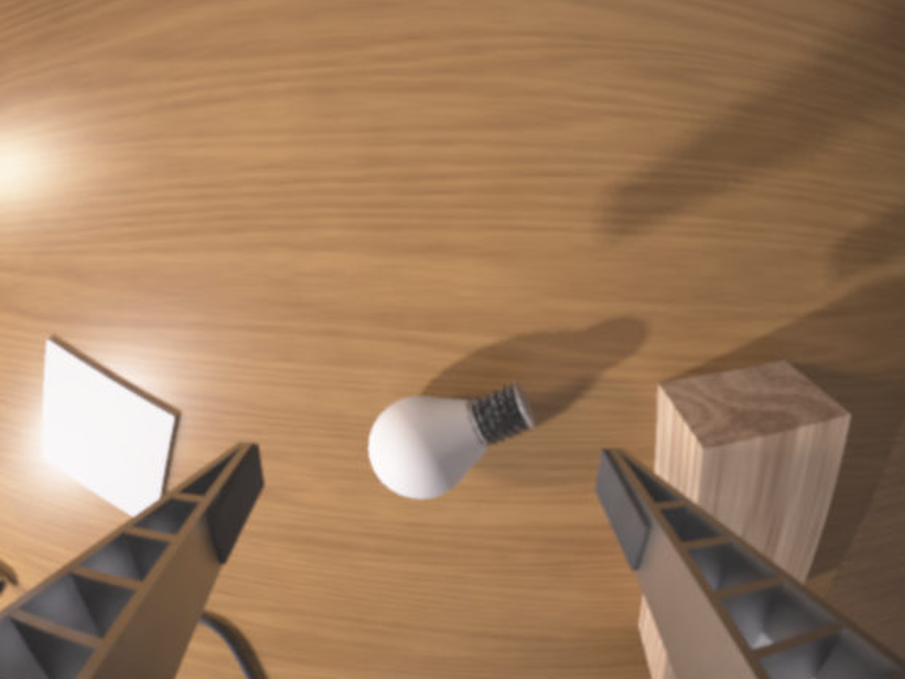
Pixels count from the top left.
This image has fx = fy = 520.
Is the target, the block at (749, 464), left or right of where the fingers are?
right
Is the target, the tile at (104, 431), left or right of where the fingers are?
left
Is the target, pixel (96, 78), left or right of where the fingers are?
left
Along the direction of approach, how far does the tile at (104, 431) lie ahead of the tips?
6.7 centimeters
If I'm looking through this camera, how far away is the bulb?
15.4 centimeters
What's the approach-axis offset to pixel (96, 78) from the fingertips?
6.3 centimeters
What's the distance from my viewpoint to the block at (749, 464)?
13.0 centimeters
